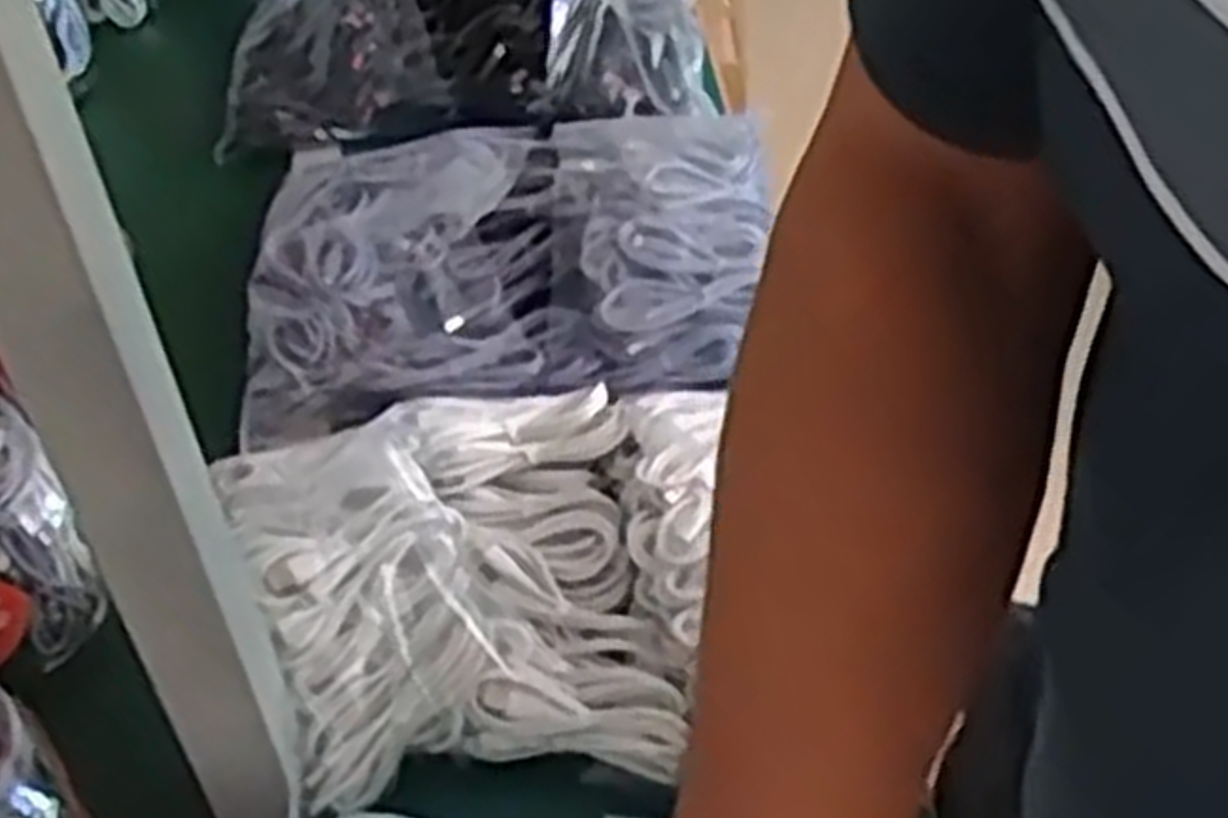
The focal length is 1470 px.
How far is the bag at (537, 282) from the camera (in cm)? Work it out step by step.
Edge pixels: (246, 305), (769, 233)
Physical span: about 34.7 cm
Span in the image = sqrt((769 - 246)^2 + (305 - 233)^2) = 528 px
Distance from the camera = focal length * physical span / span in the image = 1470 * 34.7 / 528 = 96.6 cm
